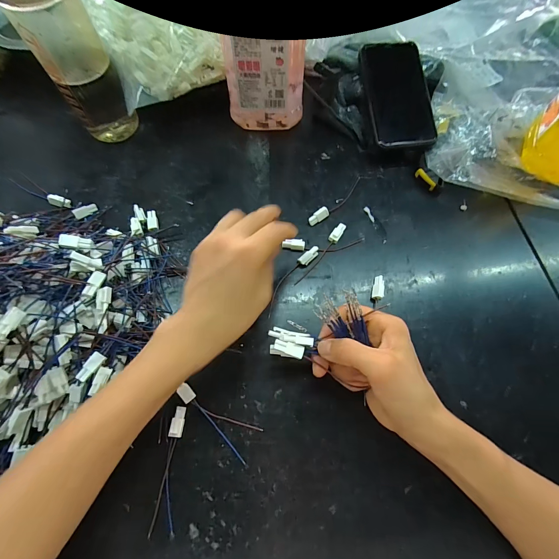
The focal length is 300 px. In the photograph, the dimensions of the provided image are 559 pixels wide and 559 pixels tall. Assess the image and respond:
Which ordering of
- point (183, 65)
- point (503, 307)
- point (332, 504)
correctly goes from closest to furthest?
point (332, 504), point (503, 307), point (183, 65)

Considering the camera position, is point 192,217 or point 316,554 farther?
point 192,217

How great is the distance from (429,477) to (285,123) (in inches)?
16.86

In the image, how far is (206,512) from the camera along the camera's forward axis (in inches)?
9.83

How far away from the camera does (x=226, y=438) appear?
0.268m

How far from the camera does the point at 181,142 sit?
406mm

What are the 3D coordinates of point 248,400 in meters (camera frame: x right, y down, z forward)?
(-0.029, 0.114, 0.281)

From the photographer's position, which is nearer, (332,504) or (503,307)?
(332,504)

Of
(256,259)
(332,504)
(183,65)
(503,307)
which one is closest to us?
(256,259)

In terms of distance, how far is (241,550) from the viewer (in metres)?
0.240

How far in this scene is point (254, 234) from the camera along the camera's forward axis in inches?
9.24

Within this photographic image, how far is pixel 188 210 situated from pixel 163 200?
35 millimetres

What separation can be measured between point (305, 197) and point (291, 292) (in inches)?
4.99

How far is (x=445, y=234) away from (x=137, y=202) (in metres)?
0.366

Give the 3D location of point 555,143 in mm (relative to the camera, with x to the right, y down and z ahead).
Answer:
(322, -159, 350)

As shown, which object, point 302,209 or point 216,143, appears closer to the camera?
point 302,209

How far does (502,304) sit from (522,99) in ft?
1.011

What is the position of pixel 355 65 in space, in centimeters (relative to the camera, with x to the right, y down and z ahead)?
(10.1, -28.3, 39.8)

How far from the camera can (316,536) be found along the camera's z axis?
243 millimetres

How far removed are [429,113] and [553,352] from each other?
1.010ft

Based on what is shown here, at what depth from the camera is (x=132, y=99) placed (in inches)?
12.98

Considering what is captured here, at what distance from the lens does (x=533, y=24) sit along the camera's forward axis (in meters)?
0.452

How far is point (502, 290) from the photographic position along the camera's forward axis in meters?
0.327
